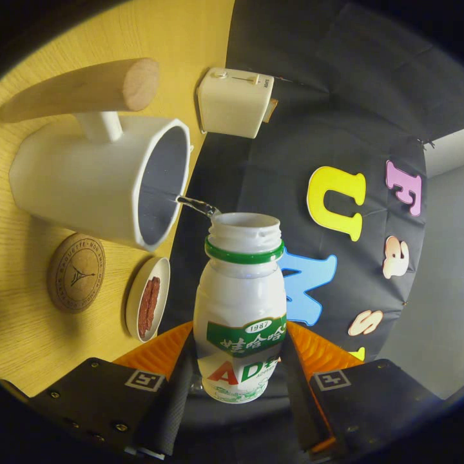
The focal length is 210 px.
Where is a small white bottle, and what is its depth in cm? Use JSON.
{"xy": [240, 292], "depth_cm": 9.6}
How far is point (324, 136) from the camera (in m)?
0.828
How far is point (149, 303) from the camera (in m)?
0.336
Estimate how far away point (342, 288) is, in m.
0.852
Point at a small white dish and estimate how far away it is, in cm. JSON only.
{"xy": [154, 263], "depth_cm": 34.2}
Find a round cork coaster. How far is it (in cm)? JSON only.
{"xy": [77, 261], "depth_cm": 14.5}
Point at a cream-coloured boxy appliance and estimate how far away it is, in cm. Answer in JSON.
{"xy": [238, 105], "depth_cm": 38.0}
